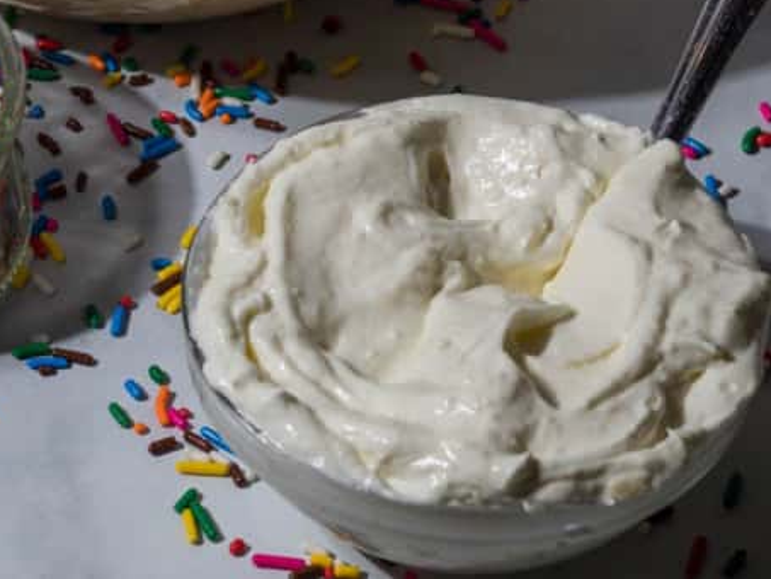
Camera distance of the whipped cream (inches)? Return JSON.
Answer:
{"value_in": 21.4}
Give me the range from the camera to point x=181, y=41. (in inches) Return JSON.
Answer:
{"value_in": 25.8}
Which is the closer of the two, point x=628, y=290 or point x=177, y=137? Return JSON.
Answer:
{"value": "point x=628, y=290"}
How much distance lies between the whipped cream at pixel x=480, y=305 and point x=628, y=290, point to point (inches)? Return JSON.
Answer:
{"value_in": 1.0}
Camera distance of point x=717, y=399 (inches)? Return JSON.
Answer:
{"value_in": 20.9}
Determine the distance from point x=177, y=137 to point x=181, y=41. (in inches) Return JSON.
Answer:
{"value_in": 1.1}
